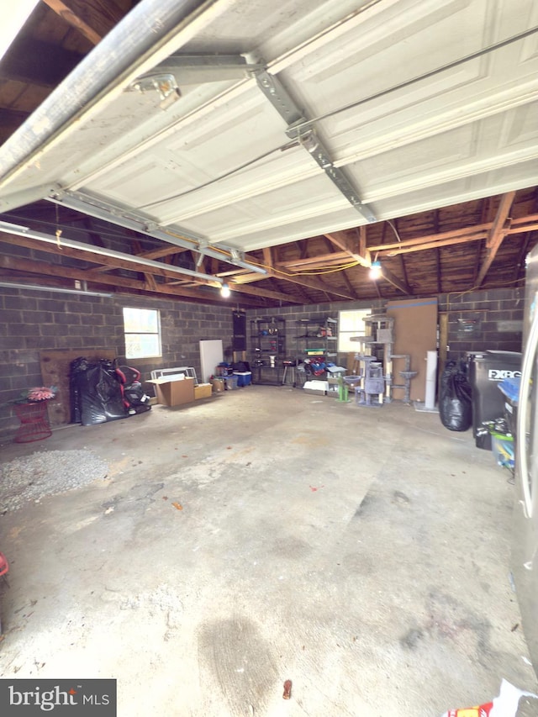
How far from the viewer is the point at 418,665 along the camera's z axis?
1.17 metres

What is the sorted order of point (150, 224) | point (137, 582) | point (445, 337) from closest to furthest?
point (137, 582) → point (150, 224) → point (445, 337)

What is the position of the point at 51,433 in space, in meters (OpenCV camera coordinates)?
(-3.42, 1.18, 4.34)

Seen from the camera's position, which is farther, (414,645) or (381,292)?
(381,292)

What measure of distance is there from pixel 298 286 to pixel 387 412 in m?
3.84

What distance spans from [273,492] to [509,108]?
9.25ft

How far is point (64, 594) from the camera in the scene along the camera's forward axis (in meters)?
1.54

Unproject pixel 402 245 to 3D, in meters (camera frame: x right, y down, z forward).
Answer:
(1.76, -1.48, 3.63)

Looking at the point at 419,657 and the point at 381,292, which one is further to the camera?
the point at 381,292

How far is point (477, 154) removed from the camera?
1.46 m

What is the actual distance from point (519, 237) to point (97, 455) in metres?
7.05

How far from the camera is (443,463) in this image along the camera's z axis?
3051 millimetres

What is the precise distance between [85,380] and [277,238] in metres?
4.18

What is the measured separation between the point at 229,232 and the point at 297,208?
676 mm

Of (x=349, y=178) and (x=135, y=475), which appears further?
(x=135, y=475)

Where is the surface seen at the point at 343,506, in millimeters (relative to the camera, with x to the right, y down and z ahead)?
(623, 1239, 2305)

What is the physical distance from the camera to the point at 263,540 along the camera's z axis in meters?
1.92

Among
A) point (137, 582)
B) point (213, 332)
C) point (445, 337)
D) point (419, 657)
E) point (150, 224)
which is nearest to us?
point (419, 657)

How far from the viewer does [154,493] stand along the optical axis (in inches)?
100

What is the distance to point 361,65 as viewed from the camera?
985 mm

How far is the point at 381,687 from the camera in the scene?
43.1 inches

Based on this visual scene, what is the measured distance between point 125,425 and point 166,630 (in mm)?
3845

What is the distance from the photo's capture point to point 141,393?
552cm
